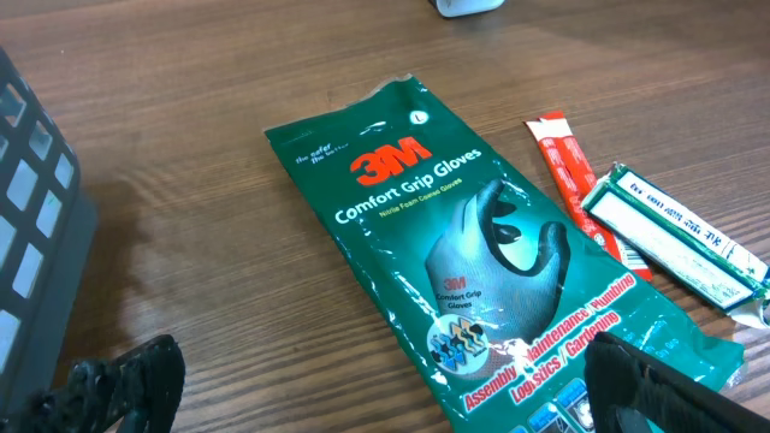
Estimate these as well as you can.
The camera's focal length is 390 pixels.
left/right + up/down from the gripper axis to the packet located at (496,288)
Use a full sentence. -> The in-plane displacement from the gripper axis to the packet located at (496,288) amounts to 6 cm to the right and 6 cm down.
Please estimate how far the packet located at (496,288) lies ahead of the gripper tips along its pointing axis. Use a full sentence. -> To be level with the packet located at (496,288), the gripper must still advance 11 cm.
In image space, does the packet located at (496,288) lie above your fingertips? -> Yes.
